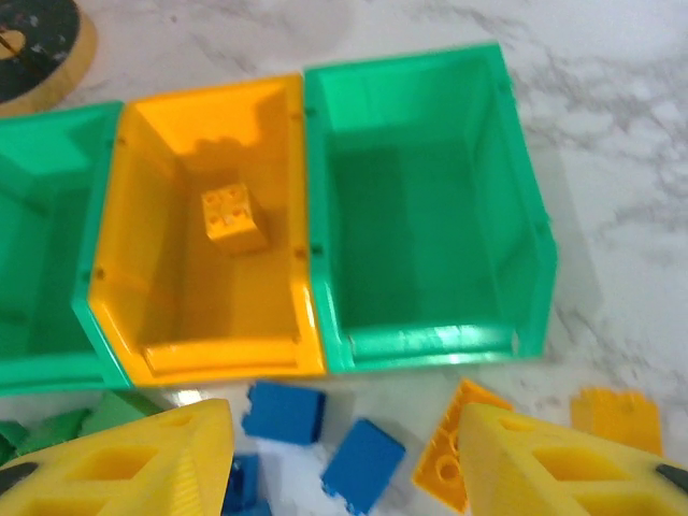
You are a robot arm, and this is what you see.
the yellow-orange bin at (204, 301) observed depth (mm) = 300
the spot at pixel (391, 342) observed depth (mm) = 234
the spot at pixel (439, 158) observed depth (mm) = 315
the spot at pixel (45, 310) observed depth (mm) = 317
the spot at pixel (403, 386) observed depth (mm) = 266
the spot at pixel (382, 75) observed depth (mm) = 259
